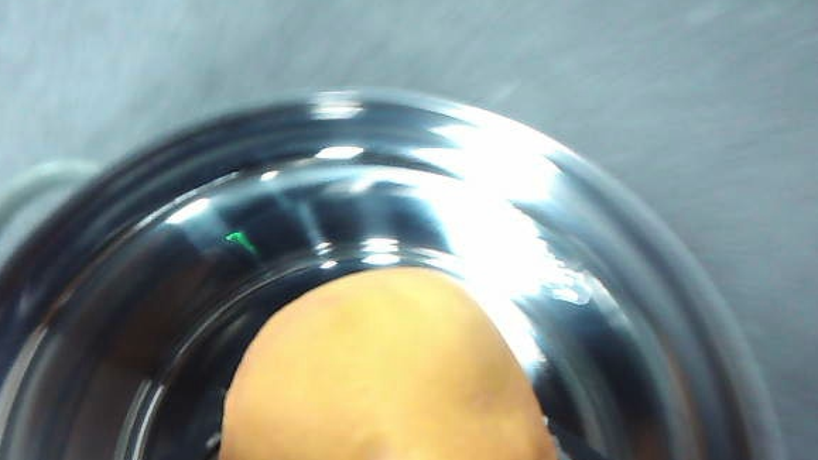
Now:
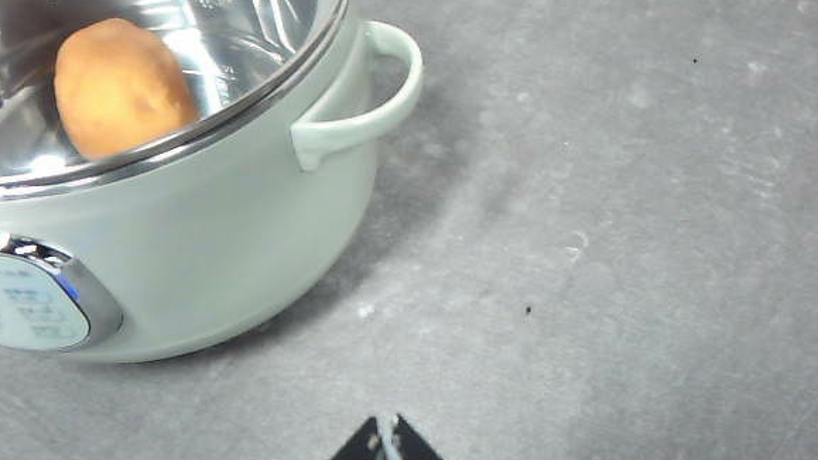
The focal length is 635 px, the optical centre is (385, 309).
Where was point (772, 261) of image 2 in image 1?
out of view
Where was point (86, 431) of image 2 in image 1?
out of view
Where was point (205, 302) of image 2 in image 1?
out of view
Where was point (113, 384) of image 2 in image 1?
out of view
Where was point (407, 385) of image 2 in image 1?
out of view
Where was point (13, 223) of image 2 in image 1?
out of view
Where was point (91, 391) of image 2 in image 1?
out of view
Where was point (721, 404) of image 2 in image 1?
out of view
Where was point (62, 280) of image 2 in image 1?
out of view
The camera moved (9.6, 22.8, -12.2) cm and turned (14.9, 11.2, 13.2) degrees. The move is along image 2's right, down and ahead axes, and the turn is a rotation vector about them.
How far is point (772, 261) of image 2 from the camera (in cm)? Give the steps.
In image 1: out of view, so can't triangulate
Depth ≈ 34.4 cm
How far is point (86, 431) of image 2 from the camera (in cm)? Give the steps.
In image 1: out of view, so can't triangulate
Depth ≈ 31.2 cm
